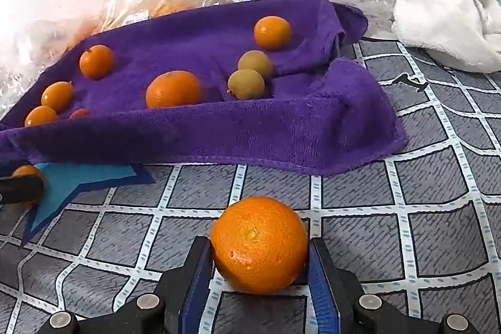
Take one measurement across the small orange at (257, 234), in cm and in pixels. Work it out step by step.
Real size ≈ 3.9 cm
Opposite edges: (250, 197), (269, 293)
Size in the image = √((269 - 250)² + (293 - 197)²) = 98 px
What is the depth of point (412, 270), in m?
0.11
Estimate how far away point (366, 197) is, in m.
0.14
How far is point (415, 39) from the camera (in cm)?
21.6
